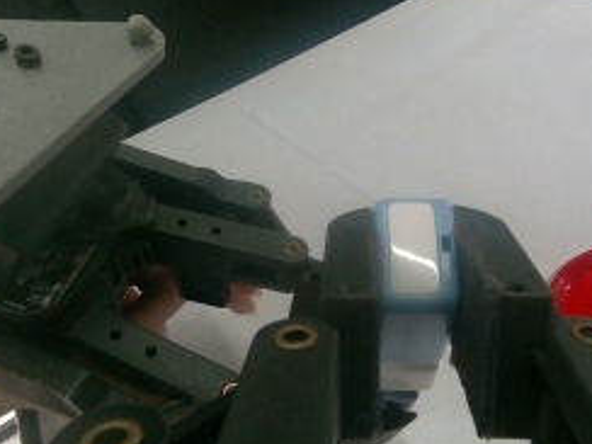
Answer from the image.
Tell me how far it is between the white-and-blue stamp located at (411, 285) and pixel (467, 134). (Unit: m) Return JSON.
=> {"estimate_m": 0.271}
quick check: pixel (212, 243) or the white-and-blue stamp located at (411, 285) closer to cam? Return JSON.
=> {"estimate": "white-and-blue stamp located at (411, 285)"}
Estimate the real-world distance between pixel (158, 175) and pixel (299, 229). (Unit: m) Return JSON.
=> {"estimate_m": 0.152}
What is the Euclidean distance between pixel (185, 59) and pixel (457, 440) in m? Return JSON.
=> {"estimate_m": 1.101}
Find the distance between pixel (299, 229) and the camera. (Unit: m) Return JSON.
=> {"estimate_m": 0.309}
